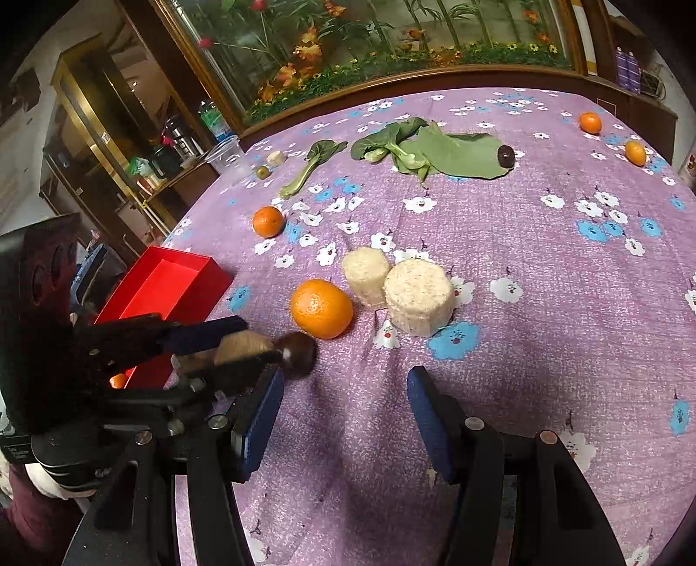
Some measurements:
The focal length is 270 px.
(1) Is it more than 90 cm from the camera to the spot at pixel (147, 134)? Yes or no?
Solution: yes
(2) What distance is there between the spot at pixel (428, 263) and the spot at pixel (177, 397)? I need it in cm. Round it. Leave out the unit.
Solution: 13
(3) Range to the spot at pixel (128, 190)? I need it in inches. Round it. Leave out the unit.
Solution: 58
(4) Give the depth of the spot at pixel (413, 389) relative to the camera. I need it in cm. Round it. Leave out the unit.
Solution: 10
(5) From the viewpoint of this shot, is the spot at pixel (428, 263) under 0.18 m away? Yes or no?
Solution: yes
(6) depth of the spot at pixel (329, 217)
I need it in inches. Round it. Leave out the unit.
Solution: 9
